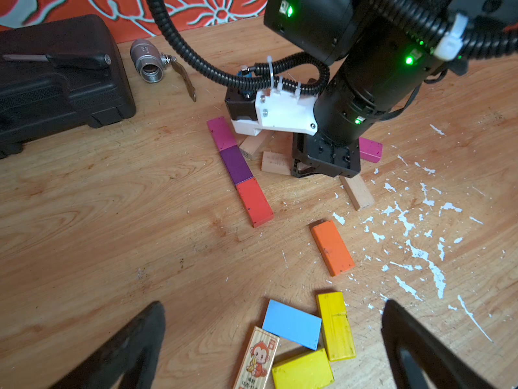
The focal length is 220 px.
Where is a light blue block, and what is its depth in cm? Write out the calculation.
Location: (291, 323)
Edges: (265, 314), (319, 335)
Span in the image = sqrt((319 - 265)**2 + (335 - 314)**2) = 58 px
Physical span ~ 6.1 cm
Distance = focal length * physical span / span in the image = 220 * 6.1 / 58 = 23.1 cm
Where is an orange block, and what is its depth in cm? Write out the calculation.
Location: (332, 247)
Edges: (320, 251), (343, 240)
Span in the image = sqrt((343 - 320)**2 + (251 - 240)**2) = 25 px
Physical span ~ 3.3 cm
Distance = focal length * physical span / span in the image = 220 * 3.3 / 25 = 29.0 cm
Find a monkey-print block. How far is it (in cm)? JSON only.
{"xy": [257, 358], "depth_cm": 22.0}
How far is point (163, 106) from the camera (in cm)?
36.8
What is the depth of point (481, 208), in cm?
32.1
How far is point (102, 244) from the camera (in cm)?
27.0
